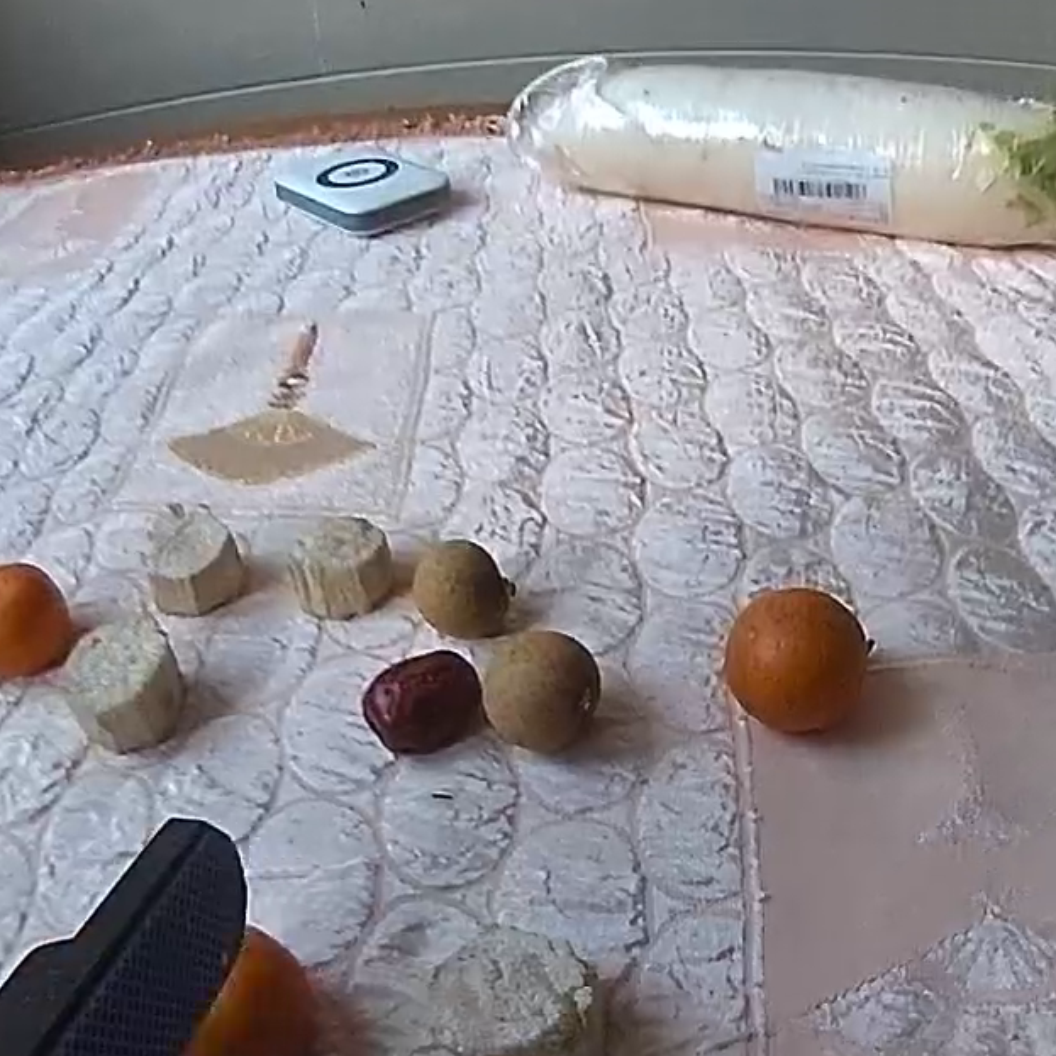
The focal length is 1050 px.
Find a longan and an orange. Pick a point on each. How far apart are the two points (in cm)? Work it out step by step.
Longan: at (543, 685), depth ≈ 22.6 cm
Orange: at (255, 1016), depth ≈ 16.2 cm
Difference across the image ≈ 7.0 cm
Depth difference = 22.6 - 16.2 = 6.4 cm
Total distance = sqrt(difference across the image^2 + depth difference^2) = sqrt(7.0^2 + 6.4^2) = 9.5 cm
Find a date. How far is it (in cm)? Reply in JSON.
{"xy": [421, 702], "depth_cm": 23.2}
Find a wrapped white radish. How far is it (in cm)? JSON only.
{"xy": [861, 156], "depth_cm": 42.4}
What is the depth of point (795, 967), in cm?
19.4
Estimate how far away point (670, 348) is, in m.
0.380
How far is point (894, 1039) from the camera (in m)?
0.180
